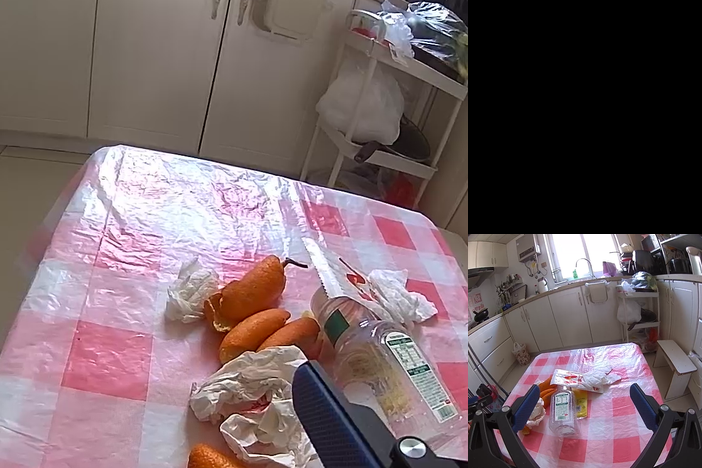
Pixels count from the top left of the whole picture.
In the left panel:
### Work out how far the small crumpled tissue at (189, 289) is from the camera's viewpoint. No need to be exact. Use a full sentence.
The z-distance from the camera to the small crumpled tissue at (189, 289) is 0.29 m.

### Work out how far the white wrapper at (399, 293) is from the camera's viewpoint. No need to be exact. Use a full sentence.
The z-distance from the camera to the white wrapper at (399, 293) is 0.35 m.

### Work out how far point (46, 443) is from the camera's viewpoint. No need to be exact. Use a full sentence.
The z-distance from the camera to point (46, 443) is 0.18 m.

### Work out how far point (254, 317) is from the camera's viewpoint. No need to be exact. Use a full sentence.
The z-distance from the camera to point (254, 317) is 0.28 m.

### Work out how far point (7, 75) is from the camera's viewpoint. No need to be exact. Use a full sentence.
The z-distance from the camera to point (7, 75) is 0.99 m.

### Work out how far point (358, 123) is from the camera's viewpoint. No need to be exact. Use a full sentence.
The z-distance from the camera to point (358, 123) is 0.95 m.

